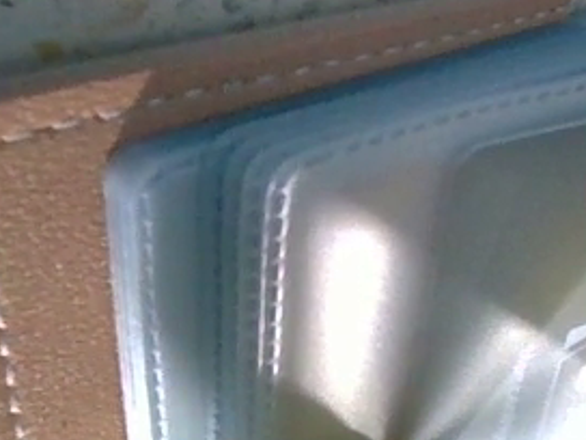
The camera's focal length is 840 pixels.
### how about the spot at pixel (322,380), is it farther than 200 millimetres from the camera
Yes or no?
no

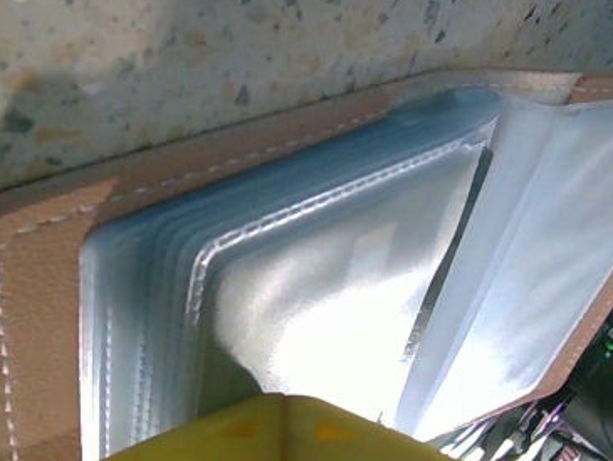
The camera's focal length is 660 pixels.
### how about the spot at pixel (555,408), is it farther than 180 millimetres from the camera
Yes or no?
yes

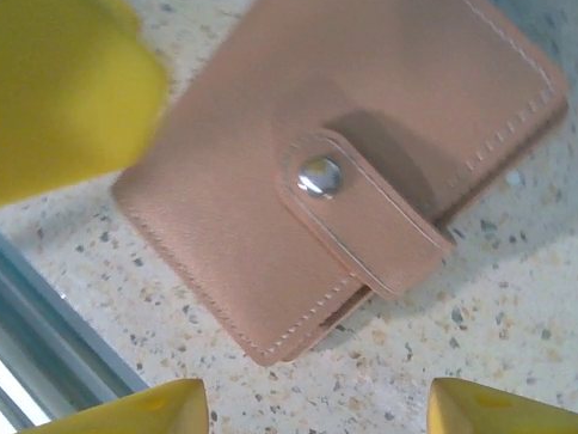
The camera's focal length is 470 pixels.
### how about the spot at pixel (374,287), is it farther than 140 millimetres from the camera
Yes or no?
no

